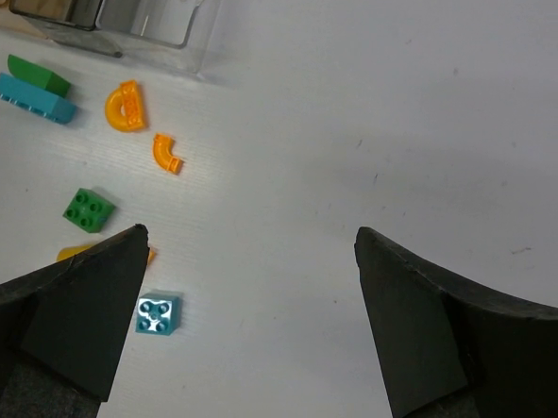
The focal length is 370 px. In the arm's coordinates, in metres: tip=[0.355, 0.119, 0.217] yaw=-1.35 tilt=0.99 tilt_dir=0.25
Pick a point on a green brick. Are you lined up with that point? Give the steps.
Green brick: at (89, 210)
Spot straight below the gripper: (270, 233)
Gap right in the picture: about -0.166 m
Gap up in the picture: about 0.021 m
Picture right, in the arm's axes = (cos(yaw), sin(yaw)) = (cos(-1.35), sin(-1.35)) = (0.219, -0.976)
Picture up, in the arm's axes = (-sin(yaw), cos(yaw)) = (0.976, 0.219)
Move = gap right * picture right + gap up * picture up = -0.166 * (0.219, -0.976) + 0.021 * (0.976, 0.219) = (-0.016, 0.167) m
Target = tip + move = (0.355, 0.119) + (-0.016, 0.167) = (0.339, 0.286) m
Distance to move = sqrt((-0.016)^2 + 0.167^2) = 0.168 m
Lined up (within 0.02 m)? 0.168 >= 0.02, so no
